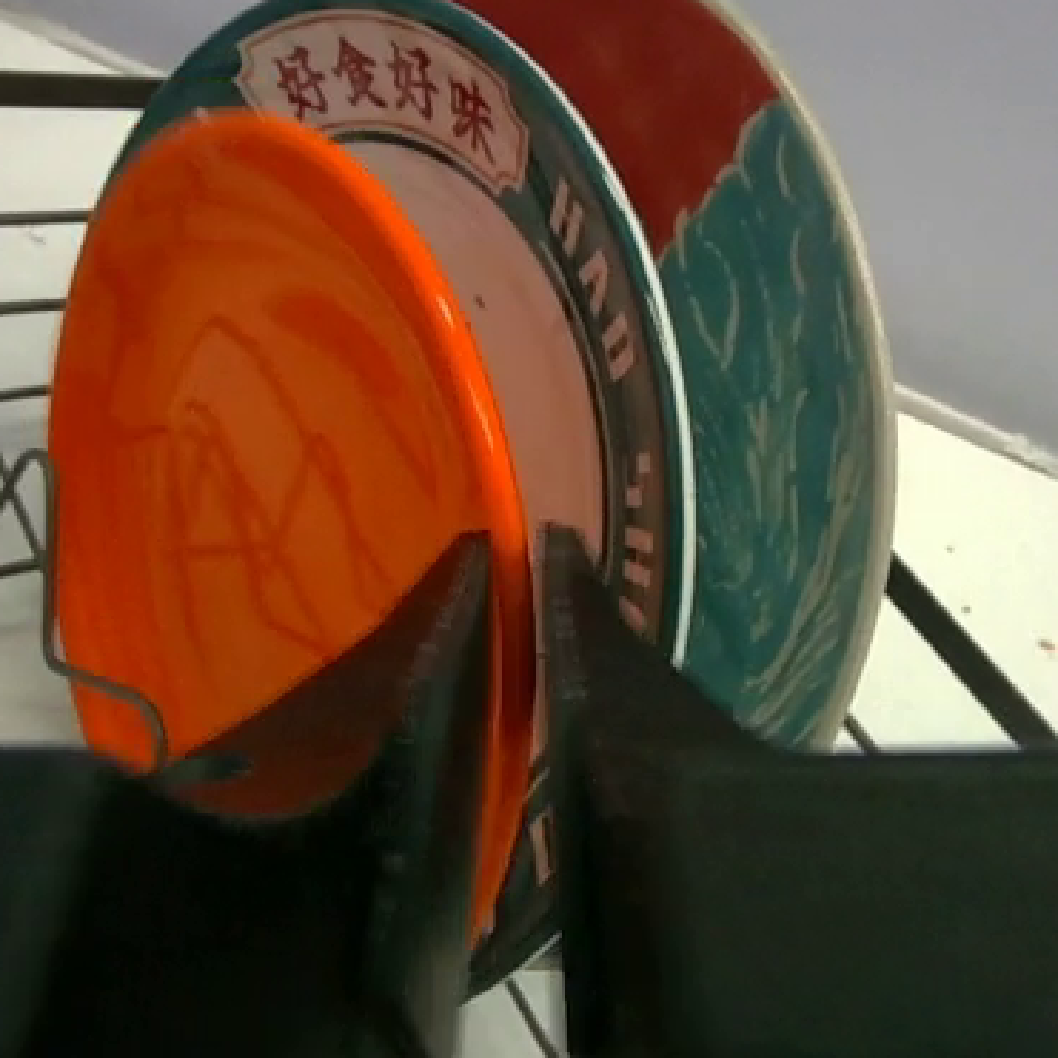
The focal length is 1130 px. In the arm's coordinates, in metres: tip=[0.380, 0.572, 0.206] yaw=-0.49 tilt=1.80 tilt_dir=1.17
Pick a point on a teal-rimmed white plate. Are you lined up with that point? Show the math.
Teal-rimmed white plate: at (594, 332)
Spot straight below the gripper: (516, 555)
Offset right in the picture ≈ 0.008 m
Offset up in the picture ≈ 0.043 m
Picture right, in the arm's axes = (cos(yaw), sin(yaw)) = (cos(-0.49), sin(-0.49)) = (0.882, -0.471)
Picture up, in the arm's axes = (-sin(yaw), cos(yaw)) = (0.471, 0.882)
Move = offset right · picture right + offset up · picture up = 0.008 · (0.882, -0.471) + 0.043 · (0.471, 0.882) = (0.027, 0.034) m
Target = tip + move = (0.380, 0.572) + (0.027, 0.034) = (0.407, 0.606) m
Distance to move = √(0.027² + 0.034²) = 0.043 m
Lined up (within 0.02 m)? 0.043 ≥ 0.02, so no
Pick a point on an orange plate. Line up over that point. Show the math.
Orange plate: at (252, 503)
Spot straight below the gripper: (516, 555)
Offset right in the picture ≈ -0.036 m
Offset up in the picture ≈ 0.038 m
Picture right, in the arm's axes = (cos(yaw), sin(yaw)) = (cos(-0.49), sin(-0.49)) = (0.882, -0.471)
Picture up, in the arm's axes = (-sin(yaw), cos(yaw)) = (0.471, 0.882)
Move = offset right · picture right + offset up · picture up = -0.036 · (0.882, -0.471) + 0.038 · (0.471, 0.882) = (-0.014, 0.050) m
Target = tip + move = (0.380, 0.572) + (-0.014, 0.050) = (0.366, 0.622) m
Distance to move = √((-0.014)² + 0.050²) = 0.052 m
Already lined up (within 0.02 m)? 0.052 ≥ 0.02, so no
